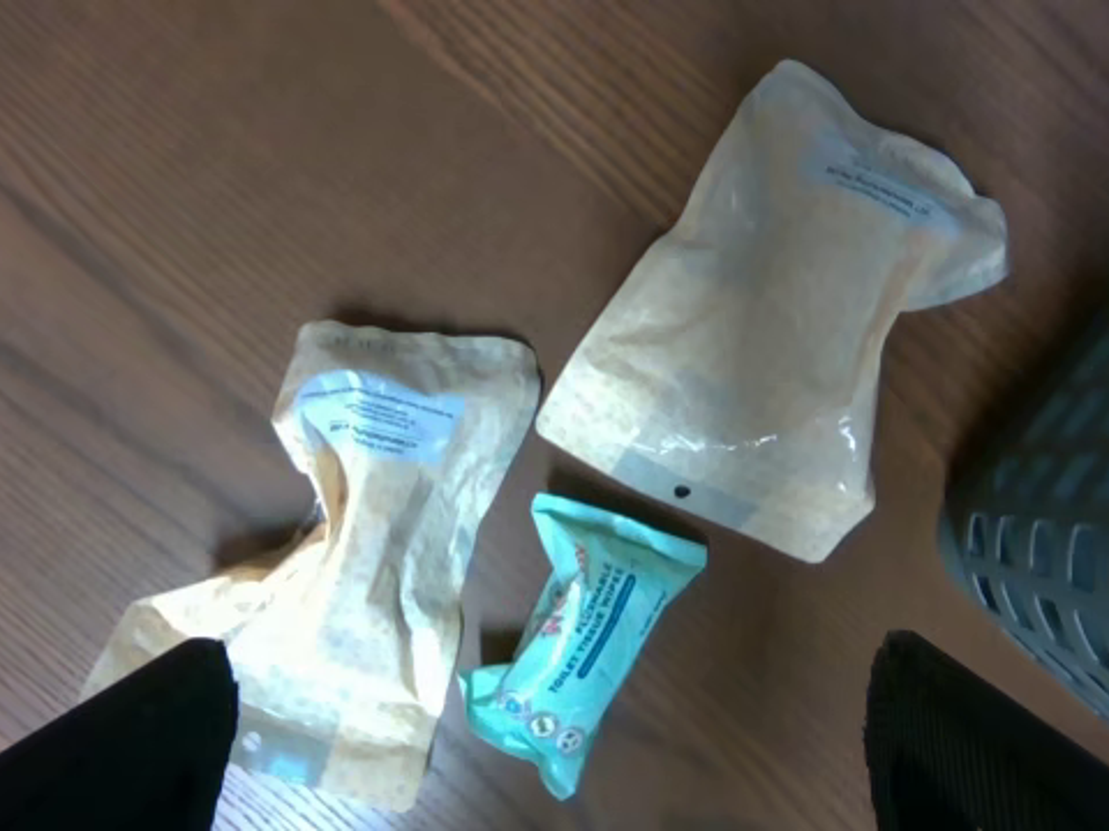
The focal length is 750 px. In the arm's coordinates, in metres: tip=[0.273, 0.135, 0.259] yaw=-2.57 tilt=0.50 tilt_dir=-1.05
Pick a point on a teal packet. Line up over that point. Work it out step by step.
Teal packet: at (539, 695)
Going straight down, the gripper lands at: (486, 512)
Error right in the image ≈ 0.024 m
Error up in the image ≈ -0.076 m
Image right, in the arm's axes = (cos(yaw), sin(yaw)) = (cos(-2.57), sin(-2.57)) = (-0.841, -0.541)
Image up, in the arm's axes = (-sin(yaw), cos(yaw)) = (0.541, -0.841)
Move = error right × image right + error up × image up = 0.024 × (-0.841, -0.541) + (-0.076) × (0.541, -0.841) = (-0.061, 0.051) m
New position = tip + move = (0.273, 0.135) + (-0.061, 0.051) = (0.212, 0.186) m
Distance to move = √((-0.061)² + 0.051²) = 0.080 m
Lined up before moving (within 0.02 m)? 0.080 ≥ 0.02, so no
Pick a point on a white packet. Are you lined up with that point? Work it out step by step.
White packet: at (837, 231)
Going straight down, the gripper lands at: (486, 512)
Error right in the image ≈ 0.150 m
Error up in the image ≈ 0.127 m
Image right, in the arm's axes = (cos(yaw), sin(yaw)) = (cos(-2.57), sin(-2.57)) = (-0.841, -0.541)
Image up, in the arm's axes = (-sin(yaw), cos(yaw)) = (0.541, -0.841)
Move = error right × image right + error up × image up = 0.150 × (-0.841, -0.541) + 0.127 × (0.541, -0.841) = (-0.057, -0.188) m
New position = tip + move = (0.273, 0.135) + (-0.057, -0.188) = (0.216, -0.053) m
Distance to move = √((-0.057)² + (-0.188)²) = 0.196 m
Lined up (within 0.02 m)? 0.196 ≥ 0.02, so no
